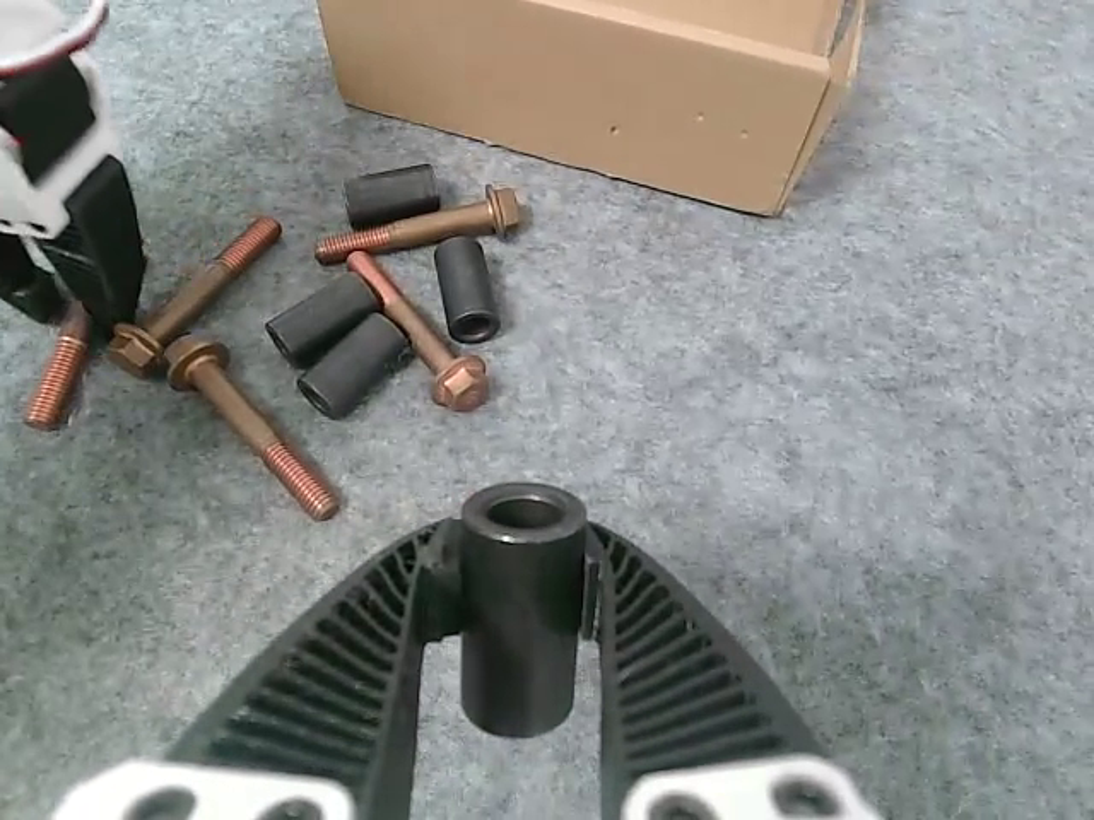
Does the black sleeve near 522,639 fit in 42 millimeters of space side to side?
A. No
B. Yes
B
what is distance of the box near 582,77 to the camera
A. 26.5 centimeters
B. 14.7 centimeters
A
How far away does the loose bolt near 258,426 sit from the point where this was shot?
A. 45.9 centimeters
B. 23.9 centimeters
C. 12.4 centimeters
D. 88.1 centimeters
B
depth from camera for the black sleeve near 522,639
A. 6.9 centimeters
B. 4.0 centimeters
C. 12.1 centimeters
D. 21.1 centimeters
C
